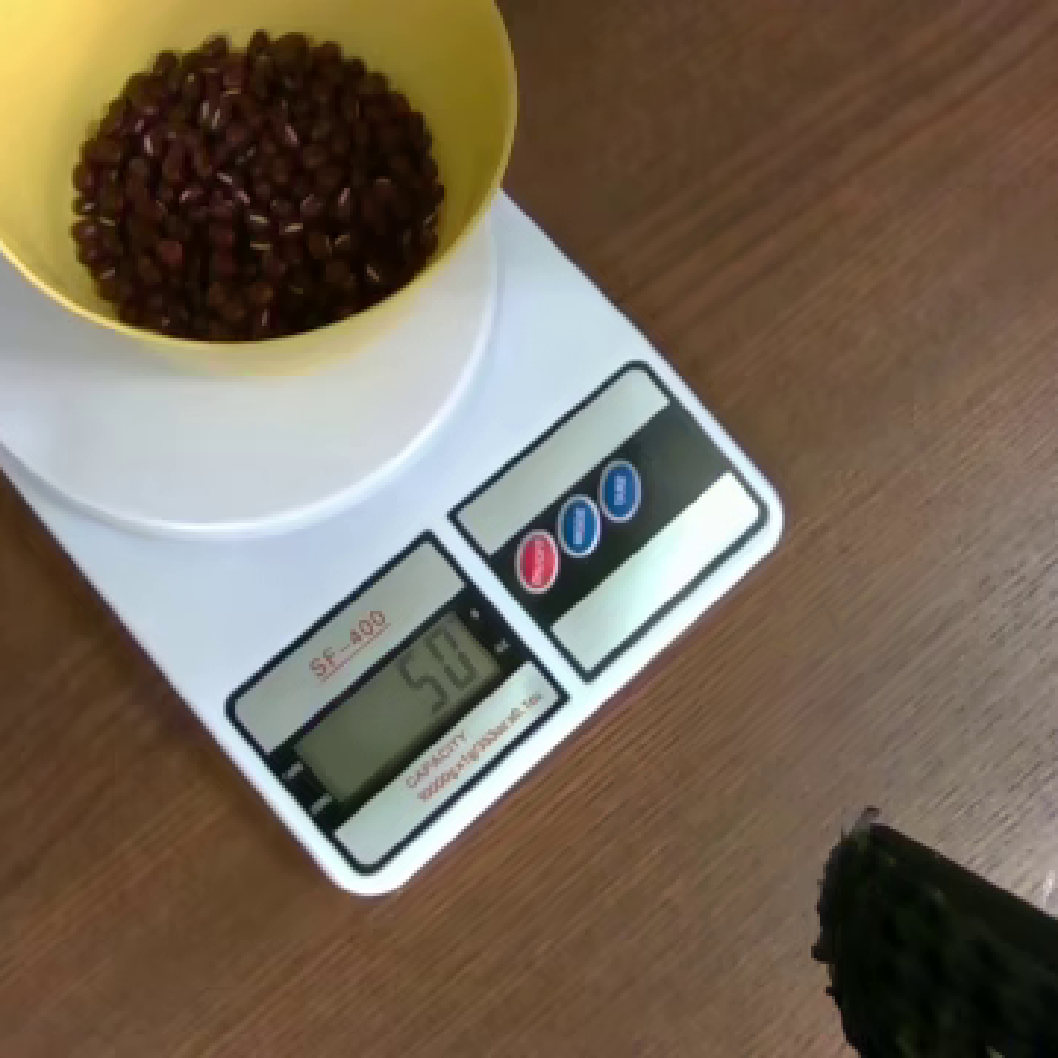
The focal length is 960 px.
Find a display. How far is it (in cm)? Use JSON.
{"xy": [392, 715], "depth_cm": 23.7}
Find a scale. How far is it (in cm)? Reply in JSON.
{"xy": [401, 542], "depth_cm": 24.2}
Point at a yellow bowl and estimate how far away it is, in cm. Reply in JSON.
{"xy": [48, 57], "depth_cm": 21.9}
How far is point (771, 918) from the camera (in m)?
0.24
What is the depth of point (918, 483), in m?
0.27
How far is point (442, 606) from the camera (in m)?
0.24
